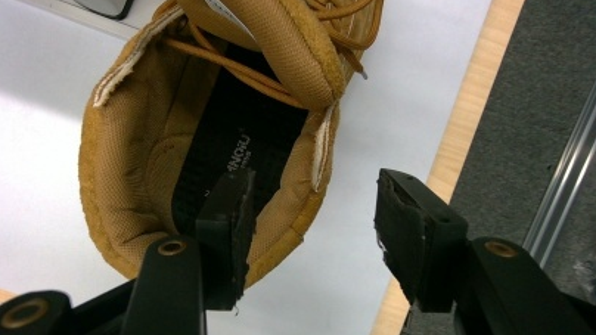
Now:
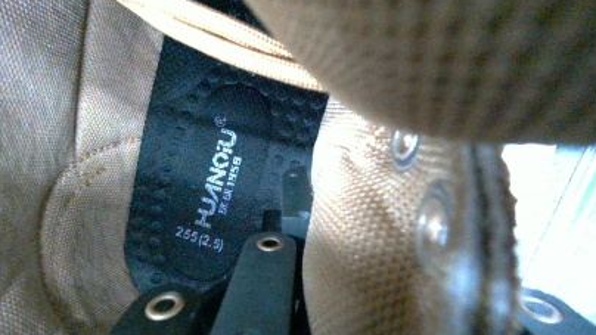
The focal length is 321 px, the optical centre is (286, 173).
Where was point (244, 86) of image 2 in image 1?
[257, 111]
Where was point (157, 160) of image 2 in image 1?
[200, 148]
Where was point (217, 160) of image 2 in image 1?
[236, 152]
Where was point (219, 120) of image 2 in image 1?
[240, 129]
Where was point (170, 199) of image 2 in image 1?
[204, 173]
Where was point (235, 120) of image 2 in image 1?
[250, 130]
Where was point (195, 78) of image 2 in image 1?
[230, 104]
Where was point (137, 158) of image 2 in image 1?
[190, 145]
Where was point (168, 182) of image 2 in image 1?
[205, 162]
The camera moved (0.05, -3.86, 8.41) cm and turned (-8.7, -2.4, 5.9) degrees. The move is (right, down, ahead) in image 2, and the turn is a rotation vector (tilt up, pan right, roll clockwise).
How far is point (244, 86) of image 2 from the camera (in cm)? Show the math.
Match in image 1: (257, 111)
Lens distortion: small
Corrected for the turn = (257, 111) rotated by (8.7, 2.4, -5.9) degrees = (261, 62)
Parallax in y = 62 − 86 = -24 px
Pixels from centre = 62 − 173 = -111 px
Depth = (focal length × move down − pixels from centre × move ahead) / parallax = (321 × (-3.86) − (-111) × 8.41) / (-24) = (-1239.06 − (-933.51)) / (-24) = -305.55 / (-24) = 12.7 cm
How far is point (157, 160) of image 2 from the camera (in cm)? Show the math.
Match in image 1: (200, 148)
Lens distortion: small
Corrected for the turn = (200, 148) rotated by (8.7, 2.4, -5.9) degrees = (208, 107)
Parallax in y = 107 − 160 = -53 px
Pixels from centre = 107 − 173 = -66 px
Depth = (focal length × move down − pixels from centre × move ahead) / parallax = (321 × (-3.86) − (-66) × 8.41) / (-53) = (-1239.06 − (-555.06)) / (-53) = -684 / (-53) = 12.9 cm
